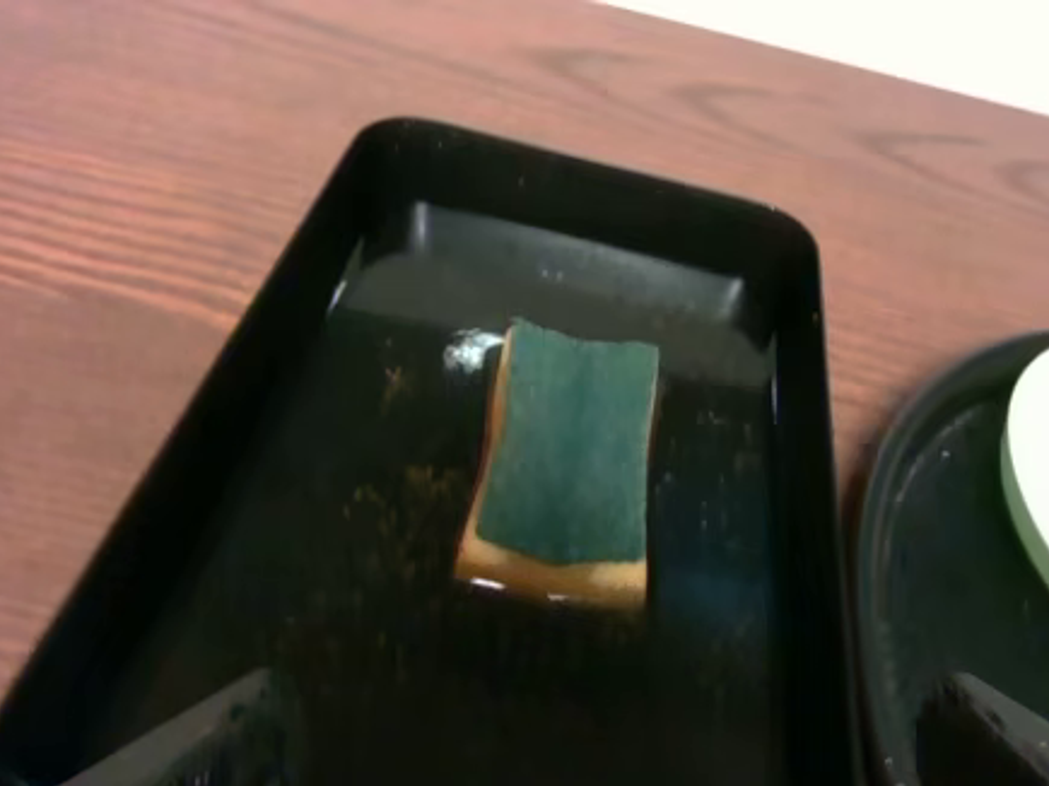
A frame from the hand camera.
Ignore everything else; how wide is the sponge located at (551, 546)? 1.9 inches.
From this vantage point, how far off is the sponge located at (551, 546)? 8.5 inches.
